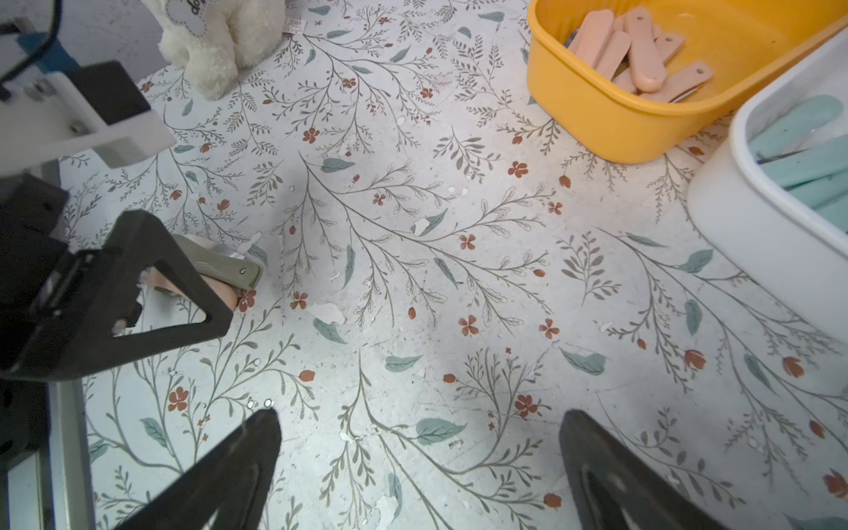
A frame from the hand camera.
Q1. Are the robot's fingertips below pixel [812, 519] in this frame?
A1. no

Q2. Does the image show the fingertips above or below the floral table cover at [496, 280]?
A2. below

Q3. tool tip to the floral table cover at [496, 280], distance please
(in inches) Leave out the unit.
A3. 6

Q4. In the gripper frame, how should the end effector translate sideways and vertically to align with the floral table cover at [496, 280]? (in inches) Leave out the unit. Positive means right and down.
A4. 2, 1

